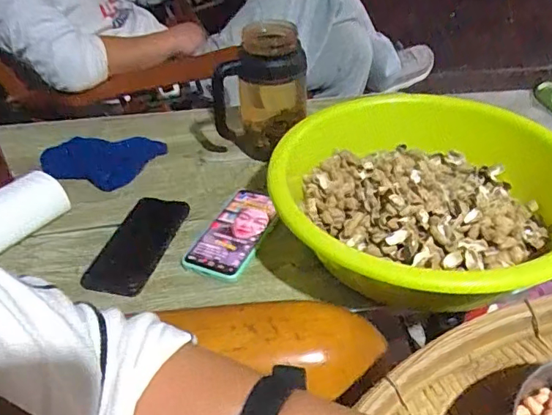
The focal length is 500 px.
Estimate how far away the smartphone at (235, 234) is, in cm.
62.8
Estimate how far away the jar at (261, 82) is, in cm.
74.5
